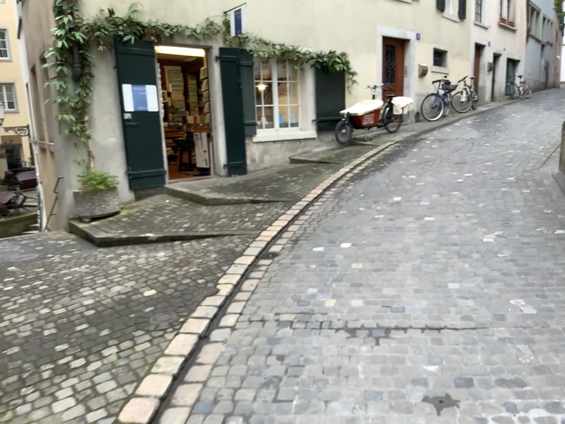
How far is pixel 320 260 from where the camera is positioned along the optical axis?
14.0 ft

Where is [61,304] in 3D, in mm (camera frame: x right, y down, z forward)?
(-1693, 725, 3723)

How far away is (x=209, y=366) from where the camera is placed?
2.76 m

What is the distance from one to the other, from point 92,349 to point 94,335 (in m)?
0.18

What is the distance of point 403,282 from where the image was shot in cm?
365

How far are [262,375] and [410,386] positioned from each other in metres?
0.79

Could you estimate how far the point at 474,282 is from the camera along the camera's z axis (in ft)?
11.5

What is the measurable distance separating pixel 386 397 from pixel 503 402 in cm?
54

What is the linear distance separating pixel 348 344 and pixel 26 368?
1.93 metres

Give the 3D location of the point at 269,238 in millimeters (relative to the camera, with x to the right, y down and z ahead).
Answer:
(-88, 276, 4984)

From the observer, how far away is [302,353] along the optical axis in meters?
2.81

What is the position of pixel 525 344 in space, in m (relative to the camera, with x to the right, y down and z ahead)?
(1.41, 0.75, 2.69)

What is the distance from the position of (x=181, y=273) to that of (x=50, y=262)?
1638mm

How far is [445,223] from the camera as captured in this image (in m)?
4.91

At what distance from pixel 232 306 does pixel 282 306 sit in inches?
14.9

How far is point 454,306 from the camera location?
3191 mm

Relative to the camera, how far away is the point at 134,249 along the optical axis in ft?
16.4

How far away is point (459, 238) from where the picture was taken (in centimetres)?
444
